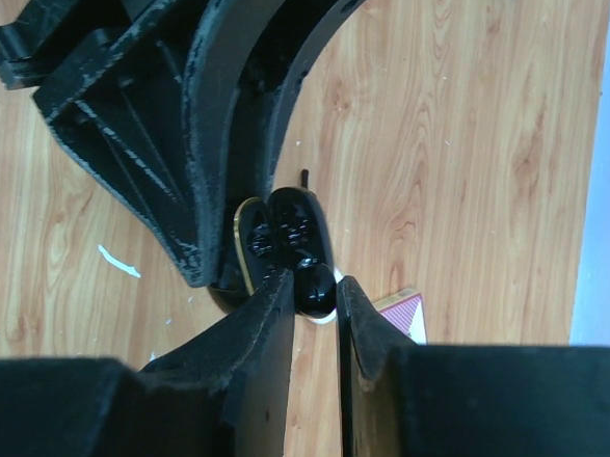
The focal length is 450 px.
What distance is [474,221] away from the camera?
0.481 m

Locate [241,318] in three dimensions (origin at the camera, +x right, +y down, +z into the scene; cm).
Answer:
(-1.4, 2.0, 10.3)

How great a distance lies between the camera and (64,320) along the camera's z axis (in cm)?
29.1

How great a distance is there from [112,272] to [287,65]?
21.2cm

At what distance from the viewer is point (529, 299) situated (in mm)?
548

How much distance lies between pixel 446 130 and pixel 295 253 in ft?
1.064

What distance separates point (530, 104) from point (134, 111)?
502mm

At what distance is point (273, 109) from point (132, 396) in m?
0.133

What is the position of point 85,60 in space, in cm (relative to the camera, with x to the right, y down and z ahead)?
(-6.1, -4.7, 12.8)

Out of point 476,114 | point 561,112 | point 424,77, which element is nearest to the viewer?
point 424,77

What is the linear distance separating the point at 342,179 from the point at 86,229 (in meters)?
0.201

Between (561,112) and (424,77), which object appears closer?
(424,77)

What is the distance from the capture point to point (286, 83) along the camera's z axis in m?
0.154

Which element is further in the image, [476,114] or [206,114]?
[476,114]

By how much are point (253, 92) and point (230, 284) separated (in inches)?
2.86

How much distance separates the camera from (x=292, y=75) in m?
0.154

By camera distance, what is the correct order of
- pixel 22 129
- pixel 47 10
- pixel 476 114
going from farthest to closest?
1. pixel 476 114
2. pixel 22 129
3. pixel 47 10

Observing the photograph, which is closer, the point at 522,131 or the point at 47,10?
the point at 47,10

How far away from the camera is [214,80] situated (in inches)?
4.71

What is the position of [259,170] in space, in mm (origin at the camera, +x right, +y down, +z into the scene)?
(-17, -22, 173)

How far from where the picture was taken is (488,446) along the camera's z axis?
29 mm

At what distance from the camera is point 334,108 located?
1.239 ft

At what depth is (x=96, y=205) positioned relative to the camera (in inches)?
11.57
